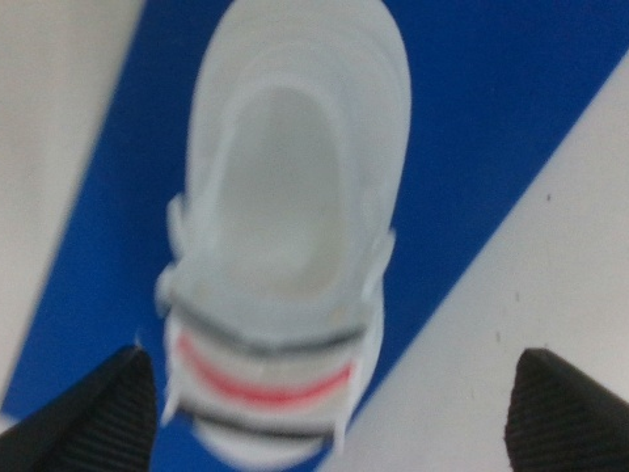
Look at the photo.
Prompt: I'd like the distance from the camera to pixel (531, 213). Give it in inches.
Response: The depth is 6.1 inches.

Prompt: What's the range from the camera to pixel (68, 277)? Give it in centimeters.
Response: About 17.1 centimeters.

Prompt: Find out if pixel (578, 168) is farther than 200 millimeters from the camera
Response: nope

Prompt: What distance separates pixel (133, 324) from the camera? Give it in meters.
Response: It's about 0.175 meters away.

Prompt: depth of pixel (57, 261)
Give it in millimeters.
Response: It's about 169 millimeters away.

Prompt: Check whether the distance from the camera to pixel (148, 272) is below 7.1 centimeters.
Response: nope

